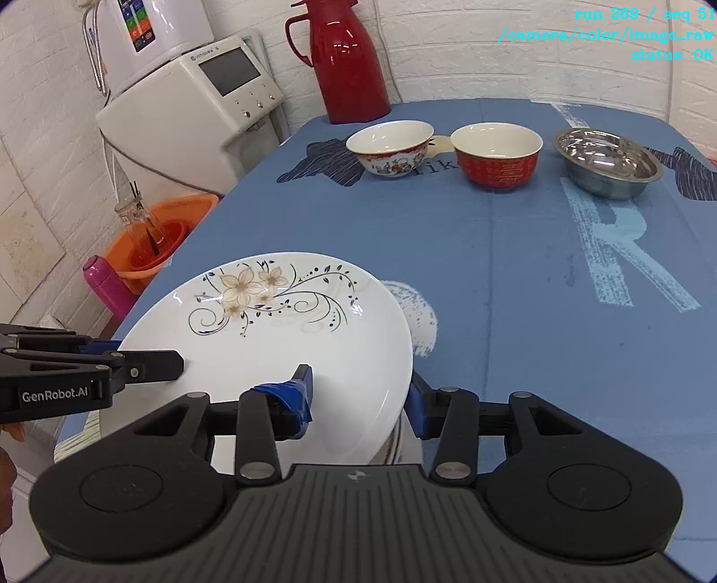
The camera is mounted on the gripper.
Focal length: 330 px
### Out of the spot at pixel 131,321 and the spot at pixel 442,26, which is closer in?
The spot at pixel 131,321

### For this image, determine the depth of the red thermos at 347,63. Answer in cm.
55.0 centimetres

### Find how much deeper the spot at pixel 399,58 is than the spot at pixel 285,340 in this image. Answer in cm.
41.5 centimetres

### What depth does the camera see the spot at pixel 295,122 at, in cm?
79.1 centimetres

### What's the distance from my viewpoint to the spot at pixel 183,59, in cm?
47.8 centimetres

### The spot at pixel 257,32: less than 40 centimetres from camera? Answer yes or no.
No

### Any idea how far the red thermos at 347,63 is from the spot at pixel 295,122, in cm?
28.1 centimetres

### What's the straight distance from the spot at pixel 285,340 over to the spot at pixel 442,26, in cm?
70.1 centimetres

